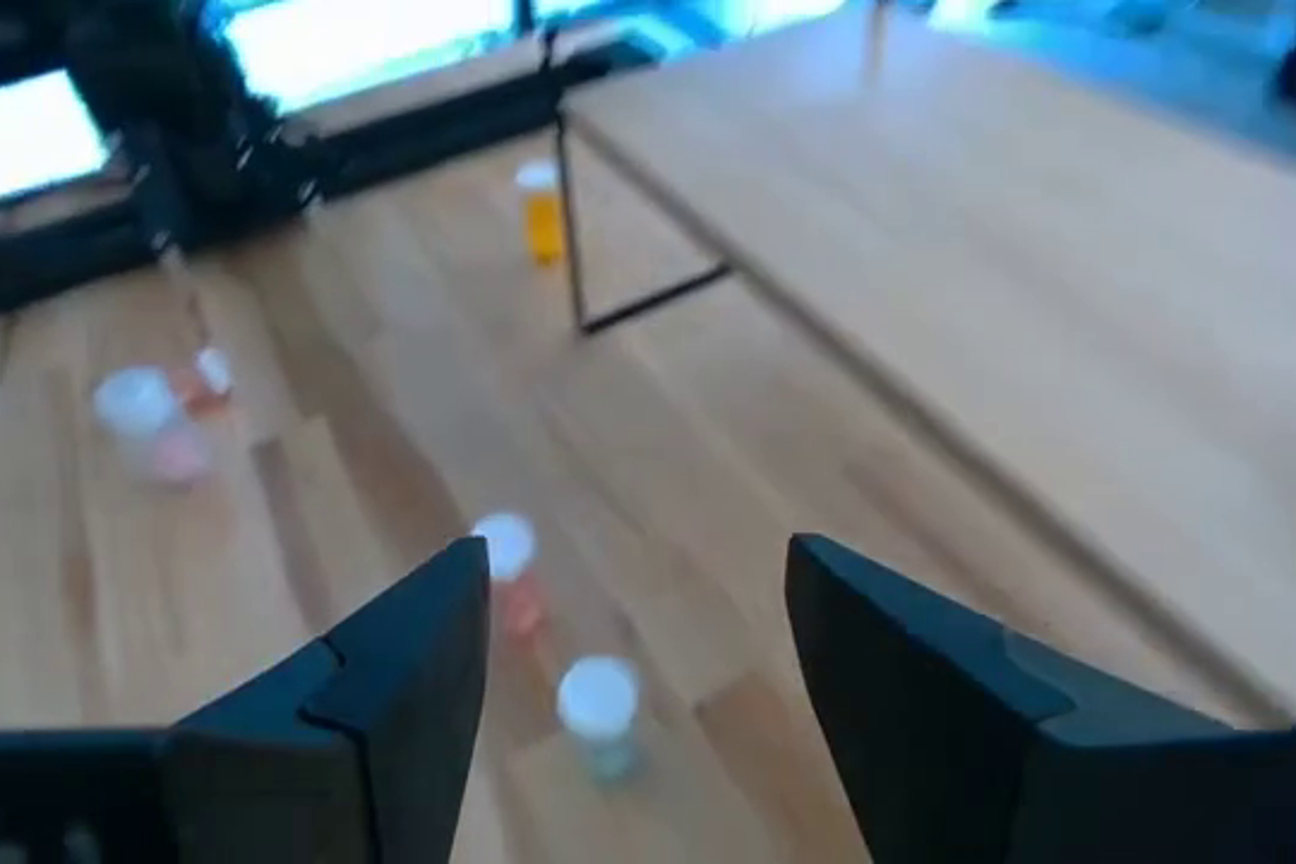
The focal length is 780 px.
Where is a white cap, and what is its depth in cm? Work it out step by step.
Position in the image: (596, 694)
Opposite edges: (597, 656), (597, 740)
Size in the image = 740 - 656 = 84 px
True size ≈ 2.7 cm
Depth = focal length · true size / size in the image = 780 · 2.7 / 84 = 25.1 cm
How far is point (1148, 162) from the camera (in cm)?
29.6
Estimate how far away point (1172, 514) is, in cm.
19.4
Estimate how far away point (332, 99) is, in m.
0.704
